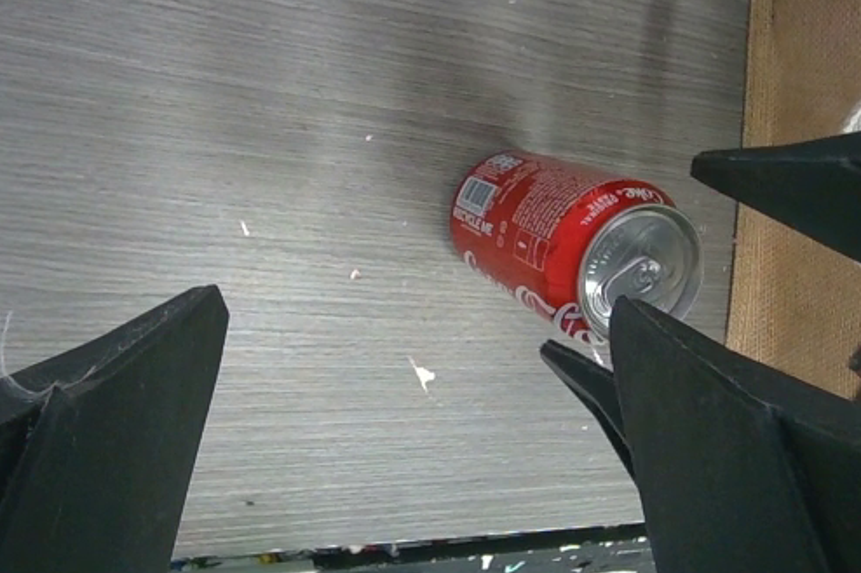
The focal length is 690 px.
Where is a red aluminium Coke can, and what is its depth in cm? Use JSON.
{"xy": [570, 235], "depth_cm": 24.4}
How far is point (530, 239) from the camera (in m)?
0.264
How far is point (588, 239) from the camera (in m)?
0.239
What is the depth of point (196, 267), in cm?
30.1
